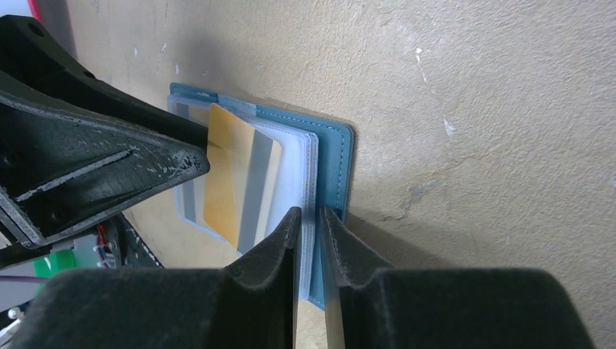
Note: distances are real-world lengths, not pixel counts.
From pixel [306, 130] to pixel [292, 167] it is 0.019 m.
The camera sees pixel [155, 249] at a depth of 0.360 m.
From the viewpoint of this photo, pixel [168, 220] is 0.308 m away.
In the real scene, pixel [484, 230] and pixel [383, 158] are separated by 0.044 m, point to point.
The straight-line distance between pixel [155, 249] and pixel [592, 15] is 0.397 m.
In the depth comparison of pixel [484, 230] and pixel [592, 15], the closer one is pixel [592, 15].
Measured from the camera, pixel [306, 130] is 0.146 m away.
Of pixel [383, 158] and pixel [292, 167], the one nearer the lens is pixel [383, 158].
